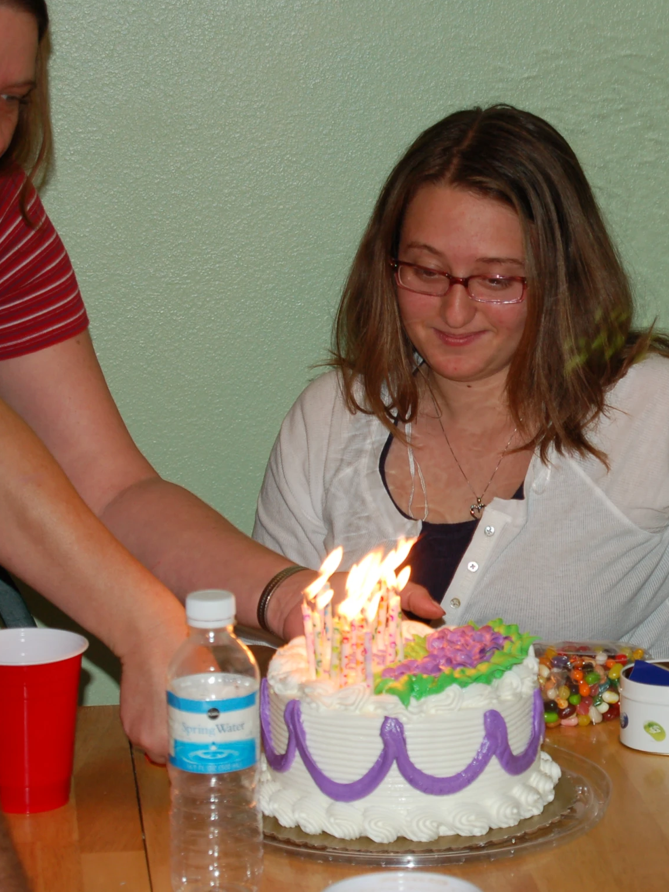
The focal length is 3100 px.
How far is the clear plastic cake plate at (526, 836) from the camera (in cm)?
193.0
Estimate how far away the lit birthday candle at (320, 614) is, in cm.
198.6
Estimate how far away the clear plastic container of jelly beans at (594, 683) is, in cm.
213.7
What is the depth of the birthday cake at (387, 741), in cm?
195.3
